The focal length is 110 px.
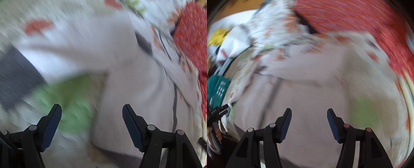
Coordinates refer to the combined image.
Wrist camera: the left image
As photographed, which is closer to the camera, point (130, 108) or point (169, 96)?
point (130, 108)

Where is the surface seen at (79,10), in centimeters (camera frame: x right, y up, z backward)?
(-5.3, 17.7, -21.3)

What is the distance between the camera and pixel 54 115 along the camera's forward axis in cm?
9.1

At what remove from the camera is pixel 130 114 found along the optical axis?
0.304 feet

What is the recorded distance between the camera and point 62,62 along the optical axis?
0.469 feet

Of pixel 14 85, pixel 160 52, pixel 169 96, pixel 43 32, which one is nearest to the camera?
pixel 14 85

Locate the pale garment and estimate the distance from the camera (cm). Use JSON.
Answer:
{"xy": [129, 82], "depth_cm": 20.3}

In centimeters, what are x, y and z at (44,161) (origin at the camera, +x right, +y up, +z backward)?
(-6.9, -10.0, -9.5)

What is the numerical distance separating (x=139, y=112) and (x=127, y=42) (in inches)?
6.84

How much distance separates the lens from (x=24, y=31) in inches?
4.98

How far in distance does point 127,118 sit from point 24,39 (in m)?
0.175

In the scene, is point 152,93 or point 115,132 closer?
point 115,132

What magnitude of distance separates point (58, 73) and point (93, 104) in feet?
0.210

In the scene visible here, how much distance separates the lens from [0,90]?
8.7cm

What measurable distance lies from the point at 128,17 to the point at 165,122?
0.348 metres

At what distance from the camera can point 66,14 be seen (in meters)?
0.188

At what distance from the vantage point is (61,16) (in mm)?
179

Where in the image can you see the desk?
[5, 17]

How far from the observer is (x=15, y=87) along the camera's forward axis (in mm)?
99
